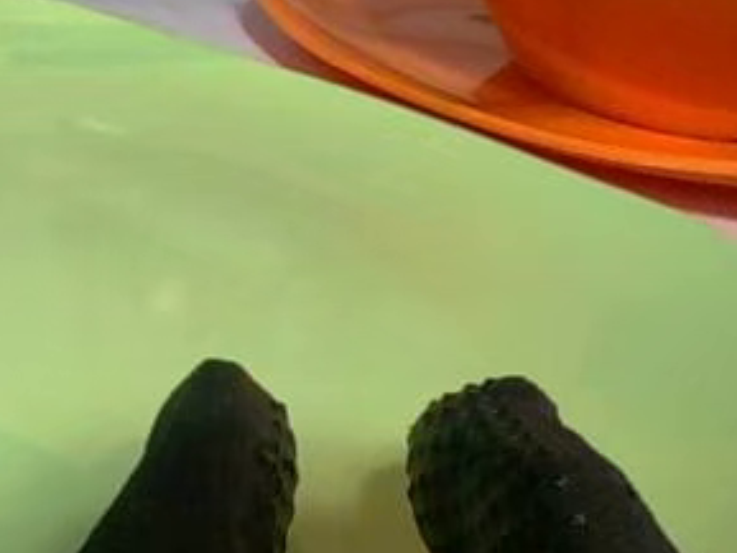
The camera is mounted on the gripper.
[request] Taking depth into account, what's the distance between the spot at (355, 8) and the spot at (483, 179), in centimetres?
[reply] about 15.5 centimetres
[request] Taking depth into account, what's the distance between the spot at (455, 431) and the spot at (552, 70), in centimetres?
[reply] about 22.2 centimetres
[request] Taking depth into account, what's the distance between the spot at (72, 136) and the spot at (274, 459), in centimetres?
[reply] about 15.8 centimetres
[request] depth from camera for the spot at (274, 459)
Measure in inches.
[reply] about 3.5 inches
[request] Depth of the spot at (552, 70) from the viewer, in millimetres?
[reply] about 300 millimetres
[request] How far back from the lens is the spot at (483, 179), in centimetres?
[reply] about 22.4 centimetres
